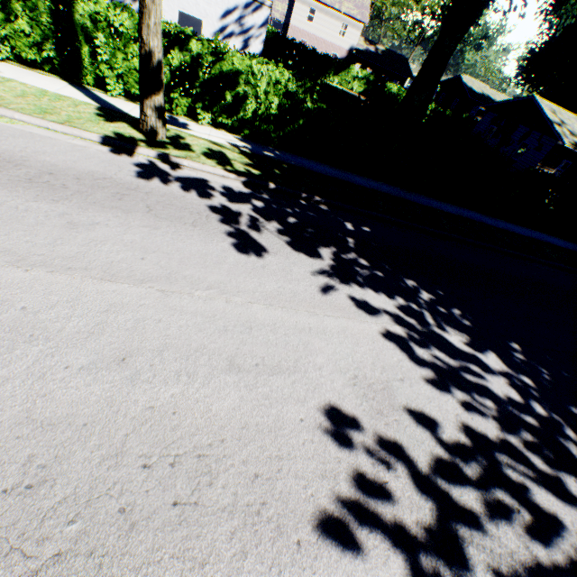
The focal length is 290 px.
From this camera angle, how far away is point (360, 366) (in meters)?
4.38

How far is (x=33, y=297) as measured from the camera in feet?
11.5

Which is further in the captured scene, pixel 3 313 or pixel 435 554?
pixel 3 313

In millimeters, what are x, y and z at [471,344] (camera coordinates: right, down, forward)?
(3609, 1109, 5676)

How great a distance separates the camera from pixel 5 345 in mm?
3025

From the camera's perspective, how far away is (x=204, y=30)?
33.9 ft

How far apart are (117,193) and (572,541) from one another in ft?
28.0

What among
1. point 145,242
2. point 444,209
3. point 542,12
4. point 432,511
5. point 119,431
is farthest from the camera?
point 542,12

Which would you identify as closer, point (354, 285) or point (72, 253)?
point (72, 253)

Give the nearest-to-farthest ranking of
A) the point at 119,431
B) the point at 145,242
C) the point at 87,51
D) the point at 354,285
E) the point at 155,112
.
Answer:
the point at 119,431
the point at 145,242
the point at 354,285
the point at 155,112
the point at 87,51

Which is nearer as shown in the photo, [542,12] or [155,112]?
[155,112]

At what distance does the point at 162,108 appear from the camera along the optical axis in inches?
284

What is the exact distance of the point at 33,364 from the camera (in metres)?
2.98

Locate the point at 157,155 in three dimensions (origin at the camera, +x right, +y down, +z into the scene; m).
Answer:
(-3.19, -3.24, 7.02)

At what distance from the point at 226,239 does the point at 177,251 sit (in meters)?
1.04

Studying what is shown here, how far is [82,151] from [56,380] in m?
5.49

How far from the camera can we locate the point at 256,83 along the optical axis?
9719 mm

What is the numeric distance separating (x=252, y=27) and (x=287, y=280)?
10.7 metres

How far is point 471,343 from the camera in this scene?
5711 millimetres

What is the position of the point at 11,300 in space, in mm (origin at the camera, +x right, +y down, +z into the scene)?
(-3253, 143, 3385)

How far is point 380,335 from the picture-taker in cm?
501

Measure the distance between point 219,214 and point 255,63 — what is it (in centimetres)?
587

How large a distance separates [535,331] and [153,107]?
10702mm
